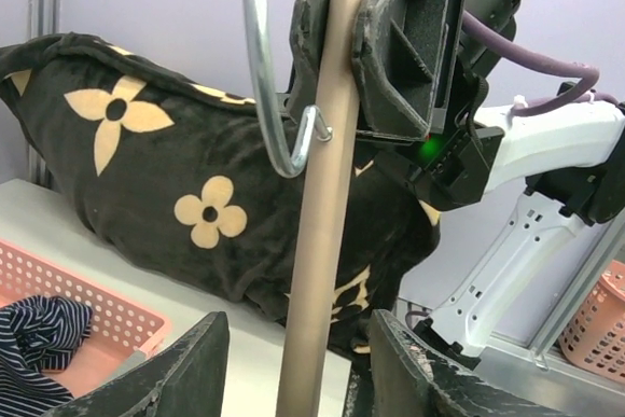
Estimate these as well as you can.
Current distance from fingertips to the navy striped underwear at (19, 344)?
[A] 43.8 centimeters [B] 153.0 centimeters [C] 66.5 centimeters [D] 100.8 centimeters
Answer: [A] 43.8 centimeters
